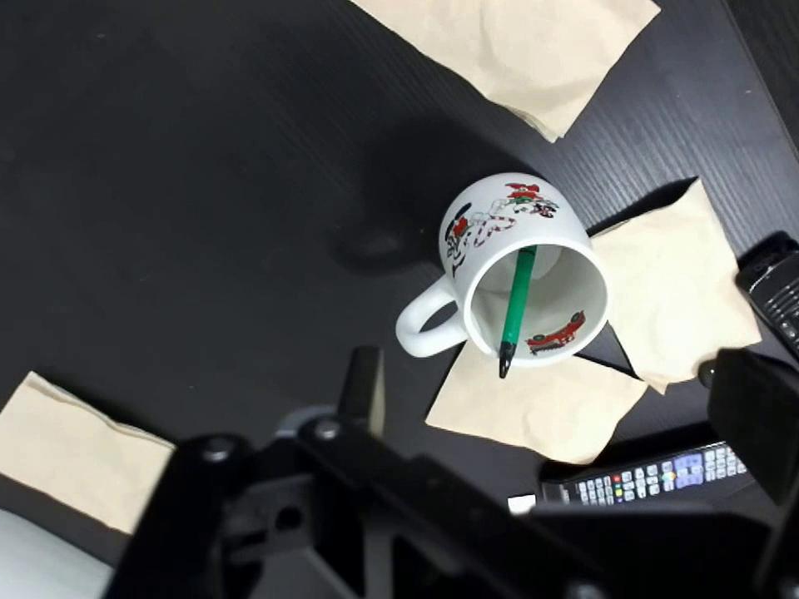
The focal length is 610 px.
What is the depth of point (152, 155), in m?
0.40
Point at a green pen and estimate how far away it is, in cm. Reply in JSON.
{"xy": [520, 296], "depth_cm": 38.1}
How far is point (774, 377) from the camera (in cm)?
13.7
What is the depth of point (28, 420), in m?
0.49
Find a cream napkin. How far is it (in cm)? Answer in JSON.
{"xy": [535, 51], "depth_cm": 38.6}
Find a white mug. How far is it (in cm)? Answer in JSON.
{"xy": [509, 213], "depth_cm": 36.4}
